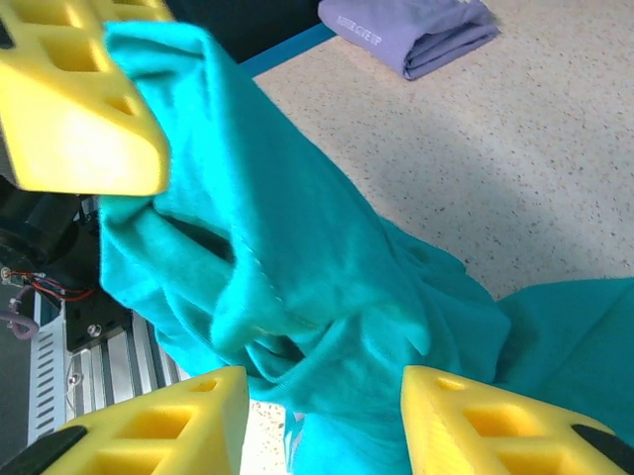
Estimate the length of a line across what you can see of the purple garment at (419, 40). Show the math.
Real size ≈ 20.5 cm
Edge pixels: (347, 40), (490, 40)
Apparent size = 490 - 347 = 143 px
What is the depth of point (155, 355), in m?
0.383
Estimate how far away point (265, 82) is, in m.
0.606
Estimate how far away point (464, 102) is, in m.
0.475
